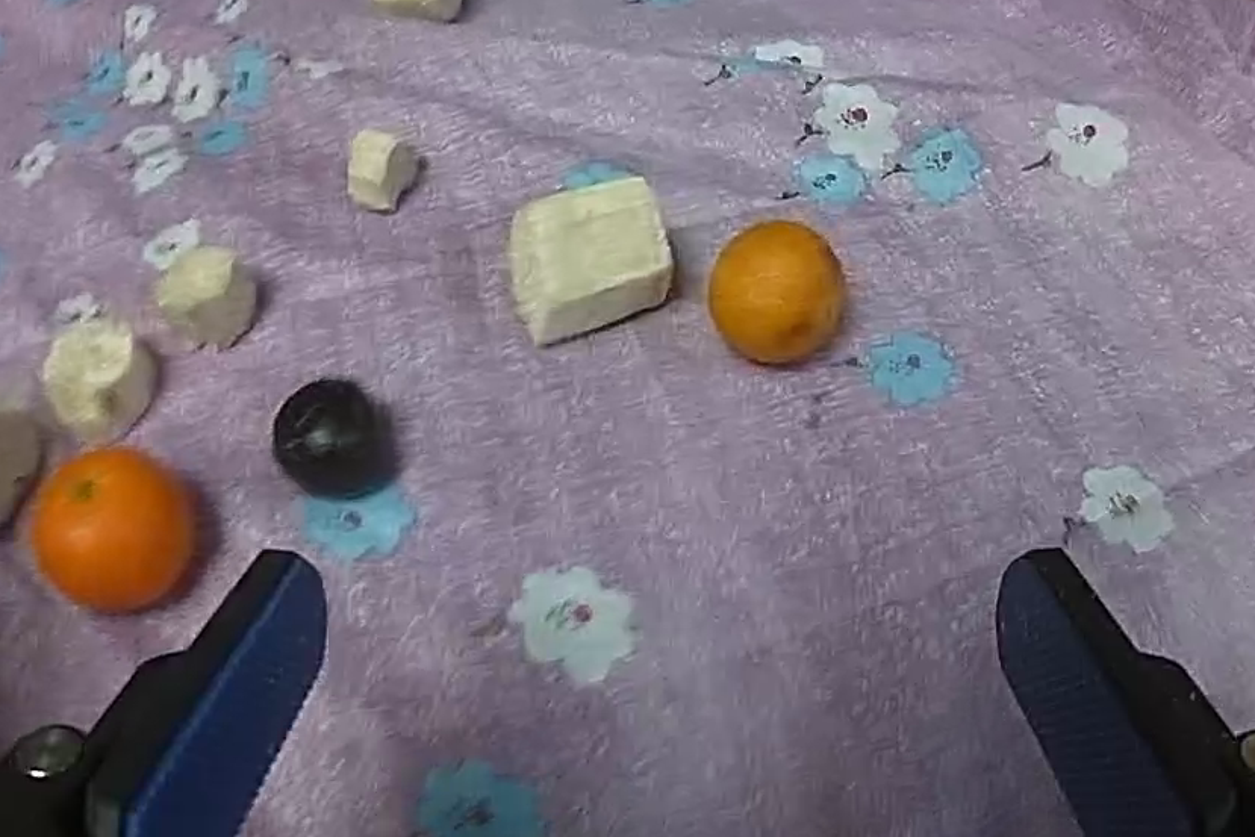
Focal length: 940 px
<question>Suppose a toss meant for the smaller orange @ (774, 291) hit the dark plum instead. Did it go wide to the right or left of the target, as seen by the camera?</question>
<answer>left</answer>
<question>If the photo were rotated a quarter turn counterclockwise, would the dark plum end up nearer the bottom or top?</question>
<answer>bottom</answer>
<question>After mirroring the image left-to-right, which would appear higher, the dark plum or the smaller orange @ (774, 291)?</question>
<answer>the smaller orange</answer>
